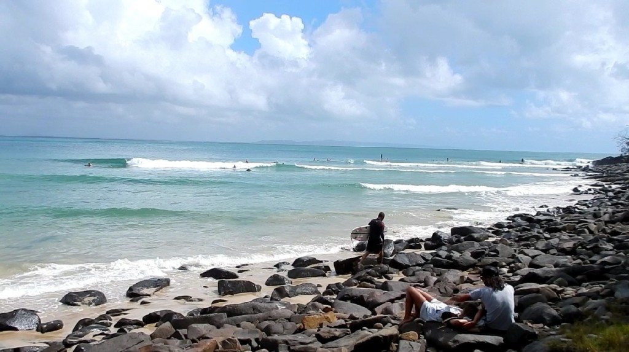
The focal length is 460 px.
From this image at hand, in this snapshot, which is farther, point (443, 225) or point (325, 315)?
point (443, 225)

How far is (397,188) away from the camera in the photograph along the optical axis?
34406 millimetres

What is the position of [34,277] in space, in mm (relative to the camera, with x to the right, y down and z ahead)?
(-6387, 2328, 10570)

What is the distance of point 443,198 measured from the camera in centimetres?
2884

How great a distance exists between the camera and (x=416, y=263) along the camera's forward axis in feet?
38.3

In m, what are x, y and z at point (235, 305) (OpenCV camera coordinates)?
(-1.35, 2.22, 7.93)

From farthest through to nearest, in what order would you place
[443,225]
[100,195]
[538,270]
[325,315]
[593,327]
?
[100,195] > [443,225] > [538,270] > [325,315] > [593,327]

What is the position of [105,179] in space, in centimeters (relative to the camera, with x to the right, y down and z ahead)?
(-1602, 28, 3556)

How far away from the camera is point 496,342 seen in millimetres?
5410

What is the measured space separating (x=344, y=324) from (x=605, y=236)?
31.1ft

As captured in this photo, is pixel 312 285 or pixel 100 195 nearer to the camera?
pixel 312 285

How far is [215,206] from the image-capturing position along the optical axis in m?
22.7

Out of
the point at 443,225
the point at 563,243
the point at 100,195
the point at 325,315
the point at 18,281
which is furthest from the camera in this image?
the point at 100,195

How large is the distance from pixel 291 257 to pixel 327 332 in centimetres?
737

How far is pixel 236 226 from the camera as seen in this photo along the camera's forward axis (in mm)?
17562

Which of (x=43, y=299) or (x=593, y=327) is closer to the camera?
(x=593, y=327)

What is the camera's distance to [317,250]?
14.4 meters

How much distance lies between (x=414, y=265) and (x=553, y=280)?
3.99 meters

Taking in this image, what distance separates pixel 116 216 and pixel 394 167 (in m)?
48.7

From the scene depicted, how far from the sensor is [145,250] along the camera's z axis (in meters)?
13.5

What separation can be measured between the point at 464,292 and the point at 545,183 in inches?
1524

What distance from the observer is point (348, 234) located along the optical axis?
1673 centimetres

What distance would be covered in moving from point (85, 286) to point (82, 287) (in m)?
0.10
